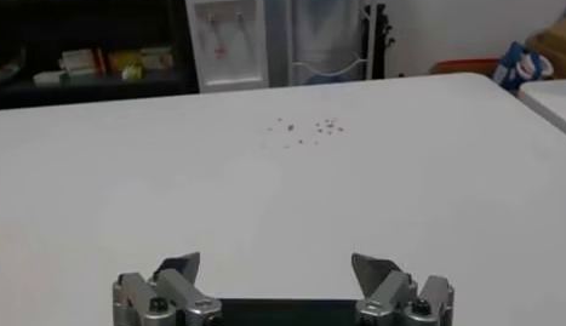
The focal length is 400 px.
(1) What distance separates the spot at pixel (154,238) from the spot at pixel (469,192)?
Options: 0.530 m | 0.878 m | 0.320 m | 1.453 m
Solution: 0.320 m
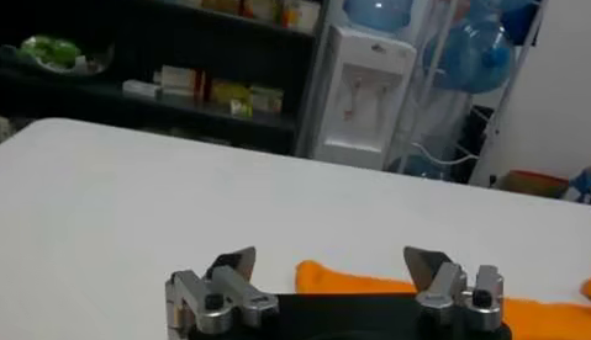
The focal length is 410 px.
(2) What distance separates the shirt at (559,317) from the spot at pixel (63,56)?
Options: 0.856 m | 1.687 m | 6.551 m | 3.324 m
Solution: 1.687 m
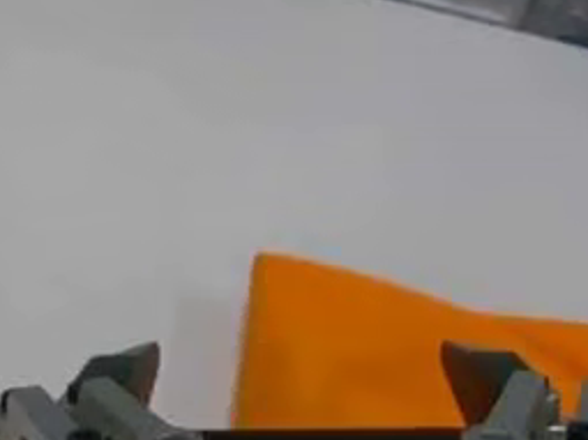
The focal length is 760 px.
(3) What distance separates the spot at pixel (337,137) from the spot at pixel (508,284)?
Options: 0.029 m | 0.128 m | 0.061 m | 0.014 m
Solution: 0.128 m
